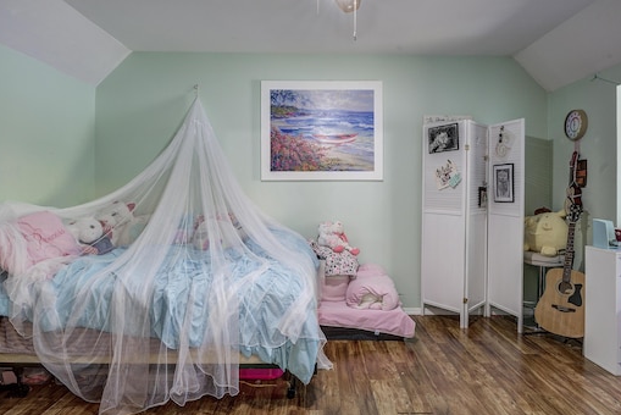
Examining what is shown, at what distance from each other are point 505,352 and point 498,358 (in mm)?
168

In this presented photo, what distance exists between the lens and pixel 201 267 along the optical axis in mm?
2789

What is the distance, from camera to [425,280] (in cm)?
423

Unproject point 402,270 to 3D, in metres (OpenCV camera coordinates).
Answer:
(0.99, 0.68, 4.35)

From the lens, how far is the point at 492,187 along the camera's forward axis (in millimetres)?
4117

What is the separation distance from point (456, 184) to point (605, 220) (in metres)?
1.24

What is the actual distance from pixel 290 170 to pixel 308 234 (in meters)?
0.72

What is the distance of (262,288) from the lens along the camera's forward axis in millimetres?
2516

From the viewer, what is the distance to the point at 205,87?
435 cm

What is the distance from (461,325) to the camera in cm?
386

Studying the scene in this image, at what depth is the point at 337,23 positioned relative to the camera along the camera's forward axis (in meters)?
3.56

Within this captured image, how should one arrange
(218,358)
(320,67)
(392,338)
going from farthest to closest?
(320,67)
(392,338)
(218,358)

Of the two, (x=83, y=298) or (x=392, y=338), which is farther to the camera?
(x=392, y=338)

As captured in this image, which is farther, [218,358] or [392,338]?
[392,338]

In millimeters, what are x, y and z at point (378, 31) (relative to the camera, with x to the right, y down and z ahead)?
(622, -1602, 3674)

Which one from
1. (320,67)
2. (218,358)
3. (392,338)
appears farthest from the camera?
(320,67)

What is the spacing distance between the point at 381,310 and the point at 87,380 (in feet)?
7.47

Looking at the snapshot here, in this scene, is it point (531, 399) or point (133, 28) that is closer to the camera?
point (531, 399)

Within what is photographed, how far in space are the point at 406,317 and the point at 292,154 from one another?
202 centimetres

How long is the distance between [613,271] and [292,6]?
3.14 m

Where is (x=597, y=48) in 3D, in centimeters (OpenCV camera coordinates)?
(241, -134, 335)

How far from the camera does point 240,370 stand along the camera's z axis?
8.43 ft

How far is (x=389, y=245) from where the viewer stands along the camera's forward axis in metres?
4.36
